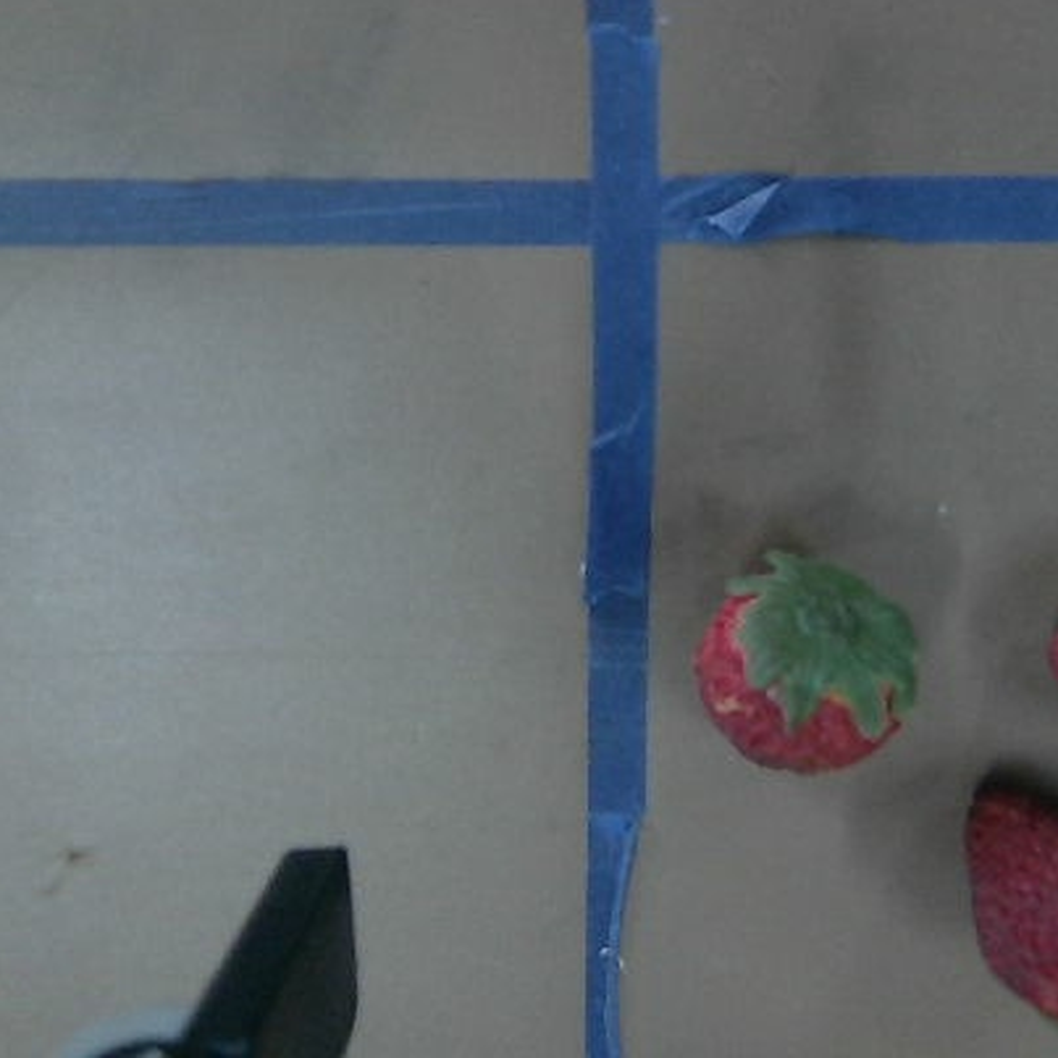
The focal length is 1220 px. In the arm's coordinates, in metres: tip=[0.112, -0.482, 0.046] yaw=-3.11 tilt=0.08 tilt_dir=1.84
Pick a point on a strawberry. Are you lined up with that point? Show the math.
Strawberry: pixel (804, 662)
Where the gripper would land: (692, 723)
Gap right in the picture ≈ 0.015 m
Gap up in the picture ≈ 0.021 m
Picture right, in the arm's axes = (cos(yaw), sin(yaw)) = (cos(-3.11), sin(-3.11)) = (-1.000, -0.032)
Picture up, in the arm's axes = (-sin(yaw), cos(yaw)) = (0.032, -1.000)
Move = gap right · picture right + gap up · picture up = 0.015 · (-1.000, -0.032) + 0.021 · (0.032, -1.000) = (-0.014, -0.021) m
Goal = tip + move = (0.112, -0.482) + (-0.014, -0.021) = (0.098, -0.503) m
Distance to move = √((-0.014)² + (-0.021)²) = 0.025 m
Lined up (within 0.02 m)? 0.025 ≥ 0.02, so no
